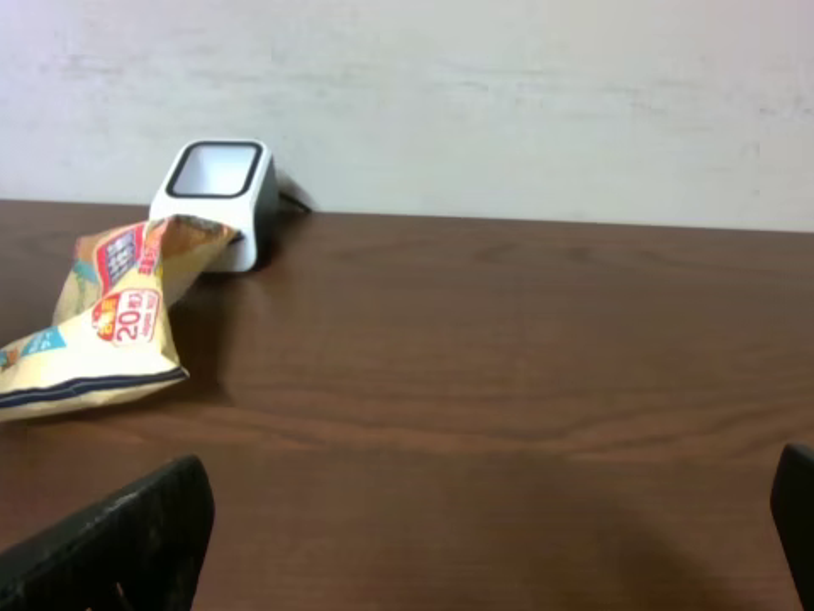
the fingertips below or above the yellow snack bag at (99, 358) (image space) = Below.
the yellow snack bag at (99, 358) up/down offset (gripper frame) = Down by 0.082m.
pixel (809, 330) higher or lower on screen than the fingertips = Higher.
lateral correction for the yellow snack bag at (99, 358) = Left.
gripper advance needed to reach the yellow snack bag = 0.188m.
